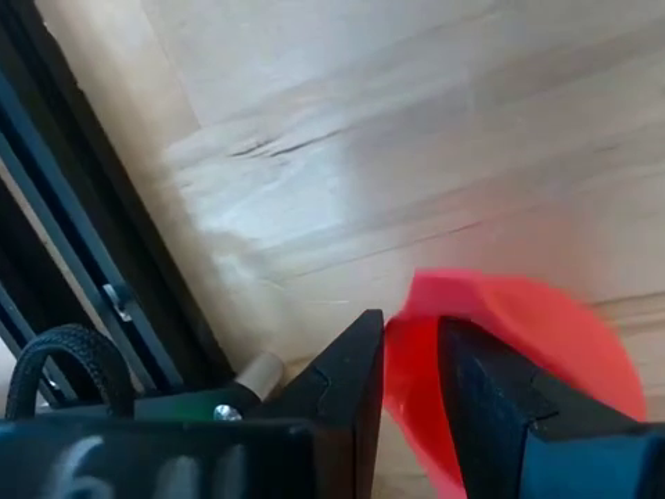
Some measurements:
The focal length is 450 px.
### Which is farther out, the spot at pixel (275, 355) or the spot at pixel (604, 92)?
The spot at pixel (275, 355)

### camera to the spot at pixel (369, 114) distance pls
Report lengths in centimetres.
Around 11.4 cm

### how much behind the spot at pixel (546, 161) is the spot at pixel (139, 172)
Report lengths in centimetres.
Around 4.8 cm

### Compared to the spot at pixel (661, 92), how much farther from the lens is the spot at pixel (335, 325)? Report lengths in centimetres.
Around 5.8 cm

